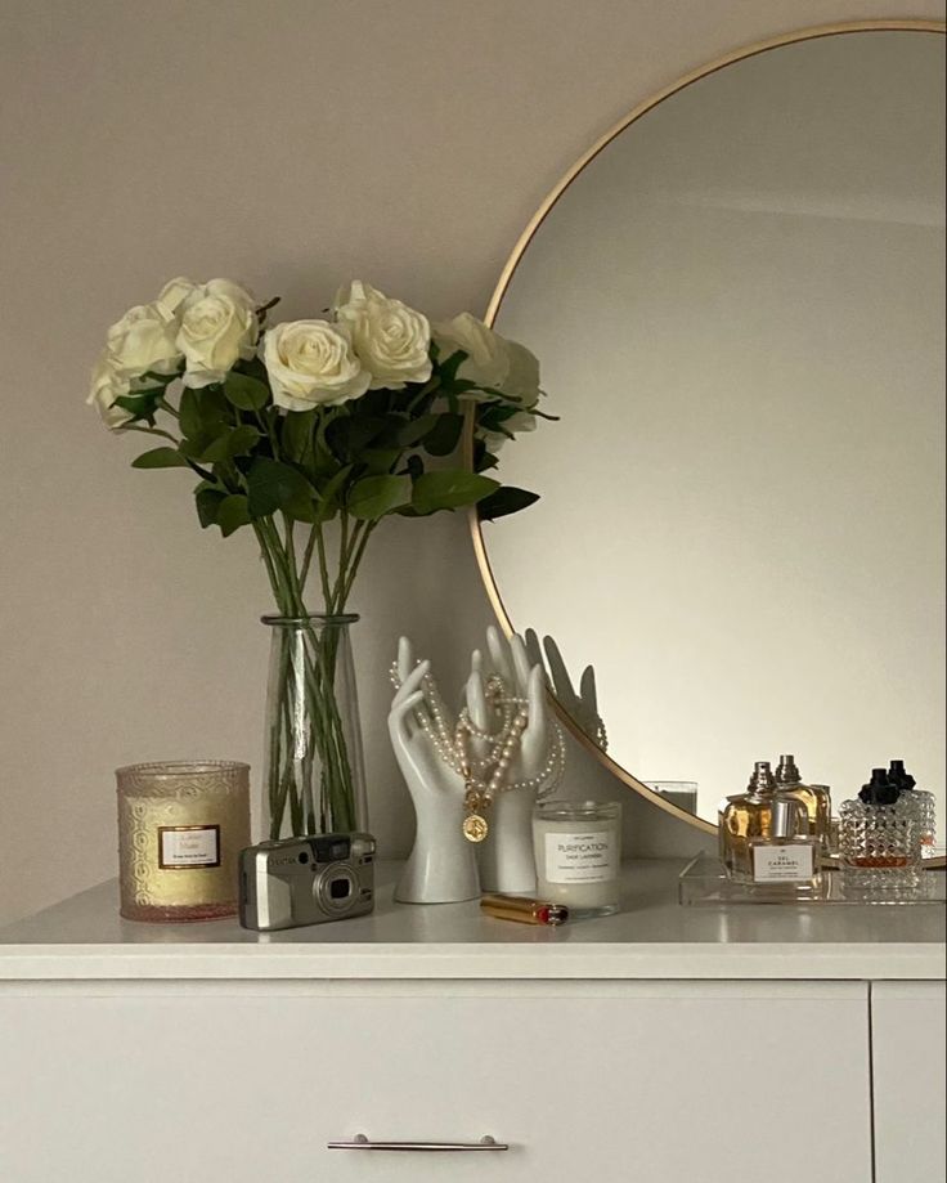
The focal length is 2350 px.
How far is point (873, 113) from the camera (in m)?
2.06
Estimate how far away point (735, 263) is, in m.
2.08
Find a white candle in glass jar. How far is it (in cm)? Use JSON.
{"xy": [578, 854], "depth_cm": 182.5}
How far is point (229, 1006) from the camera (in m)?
1.76
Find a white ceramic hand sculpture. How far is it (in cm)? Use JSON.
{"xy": [430, 800], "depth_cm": 190.2}
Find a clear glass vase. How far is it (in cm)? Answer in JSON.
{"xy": [313, 731], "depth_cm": 193.7}
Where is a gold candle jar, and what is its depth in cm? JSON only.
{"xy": [182, 838], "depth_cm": 185.6}
